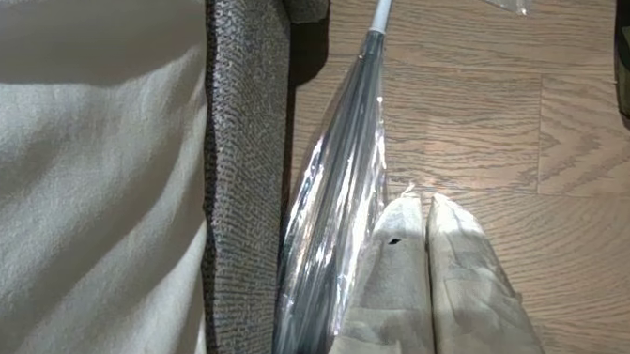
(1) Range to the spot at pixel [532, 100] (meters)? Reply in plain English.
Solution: The spot at pixel [532, 100] lies at roughly 0.648 meters from the camera.
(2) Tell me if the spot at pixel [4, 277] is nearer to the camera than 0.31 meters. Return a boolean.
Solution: True
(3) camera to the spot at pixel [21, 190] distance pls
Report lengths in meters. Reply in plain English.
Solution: The camera sees the spot at pixel [21, 190] at a depth of 0.168 meters.
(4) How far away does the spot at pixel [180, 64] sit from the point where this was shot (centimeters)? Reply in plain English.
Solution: From the lens, the spot at pixel [180, 64] is about 28.1 centimeters away.
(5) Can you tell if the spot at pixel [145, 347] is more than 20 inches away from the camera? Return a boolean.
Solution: False
